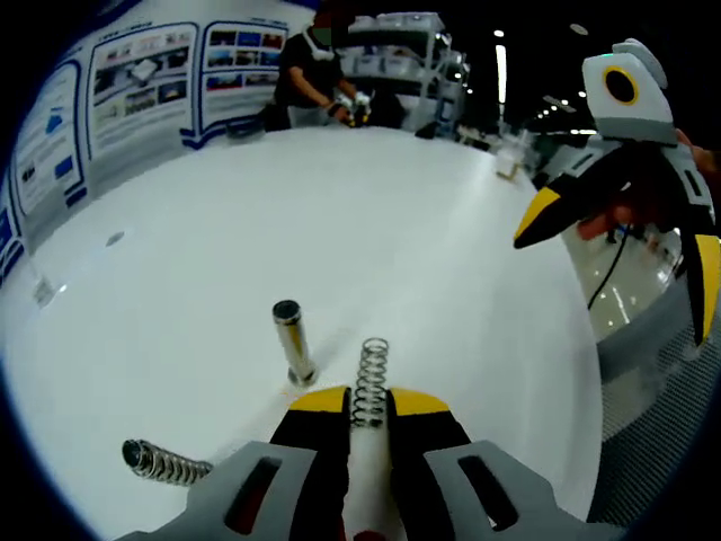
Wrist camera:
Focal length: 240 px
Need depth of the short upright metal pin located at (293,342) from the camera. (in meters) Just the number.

0.096

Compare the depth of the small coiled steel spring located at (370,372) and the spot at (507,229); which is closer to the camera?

small coiled steel spring located at (370,372)

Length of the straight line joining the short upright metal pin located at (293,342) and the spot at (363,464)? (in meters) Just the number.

0.071

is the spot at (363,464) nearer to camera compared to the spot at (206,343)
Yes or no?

Yes

